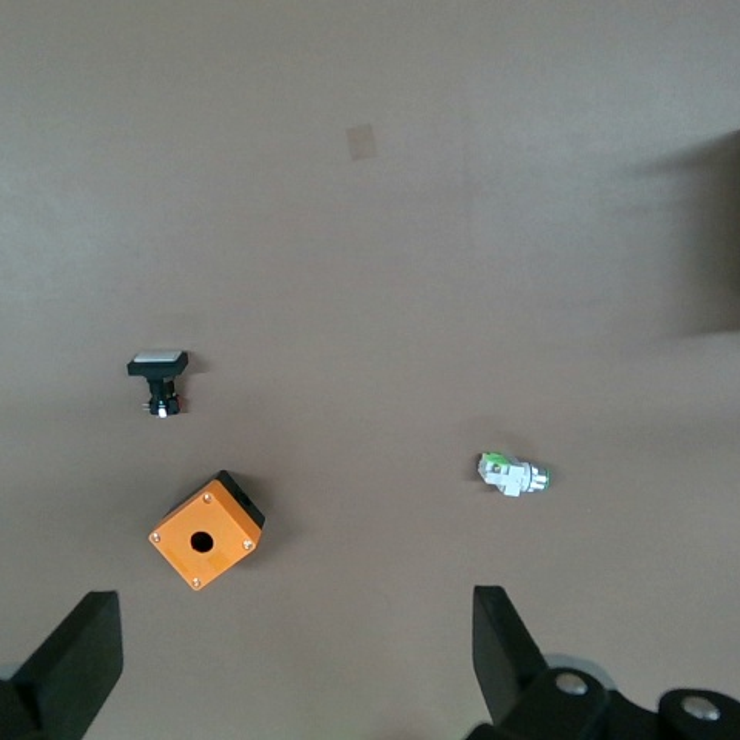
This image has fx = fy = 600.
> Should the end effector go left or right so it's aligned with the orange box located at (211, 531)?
left
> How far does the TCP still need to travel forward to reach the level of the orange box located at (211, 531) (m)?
0.377
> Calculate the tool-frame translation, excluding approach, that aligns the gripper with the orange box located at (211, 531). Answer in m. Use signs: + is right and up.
-0.106, -0.114
